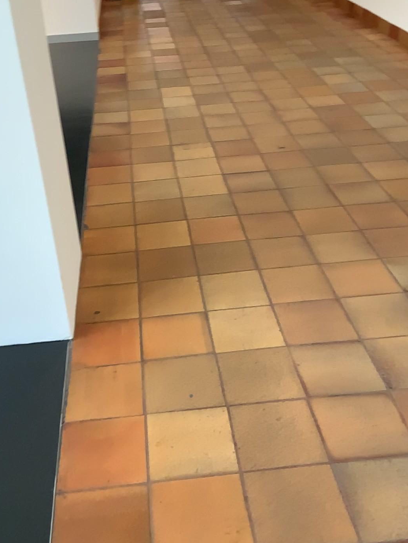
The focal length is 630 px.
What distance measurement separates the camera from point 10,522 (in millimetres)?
1635

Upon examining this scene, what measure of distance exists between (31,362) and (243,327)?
760 mm

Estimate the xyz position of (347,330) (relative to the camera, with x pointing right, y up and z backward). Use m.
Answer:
(0.50, -0.21, -2.25)

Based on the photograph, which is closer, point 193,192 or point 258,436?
point 258,436

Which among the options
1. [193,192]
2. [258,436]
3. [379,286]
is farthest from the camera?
[193,192]

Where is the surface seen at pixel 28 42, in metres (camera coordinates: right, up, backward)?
(-0.63, 0.82, -2.19)

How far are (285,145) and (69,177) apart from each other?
1.31 m

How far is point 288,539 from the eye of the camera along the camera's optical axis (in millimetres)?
1565

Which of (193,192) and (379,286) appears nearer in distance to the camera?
(379,286)

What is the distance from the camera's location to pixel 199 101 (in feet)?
14.9

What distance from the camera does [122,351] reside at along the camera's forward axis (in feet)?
7.23

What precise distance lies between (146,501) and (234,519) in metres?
0.24

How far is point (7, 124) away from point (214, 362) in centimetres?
102

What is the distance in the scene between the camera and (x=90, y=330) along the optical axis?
231 centimetres

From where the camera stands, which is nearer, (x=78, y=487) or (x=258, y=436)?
(x=78, y=487)

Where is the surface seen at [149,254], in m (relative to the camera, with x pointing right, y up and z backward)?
(-0.24, 0.08, -2.75)

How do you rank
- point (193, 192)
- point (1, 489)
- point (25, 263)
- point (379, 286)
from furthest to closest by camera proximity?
1. point (193, 192)
2. point (379, 286)
3. point (25, 263)
4. point (1, 489)

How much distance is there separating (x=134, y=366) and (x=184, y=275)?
22.9 inches

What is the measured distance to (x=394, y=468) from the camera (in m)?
1.74

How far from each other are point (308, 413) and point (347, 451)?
6.7 inches

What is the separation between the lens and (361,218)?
9.71 ft

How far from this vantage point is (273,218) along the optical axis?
9.81 ft

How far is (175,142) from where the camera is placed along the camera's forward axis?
3876 mm
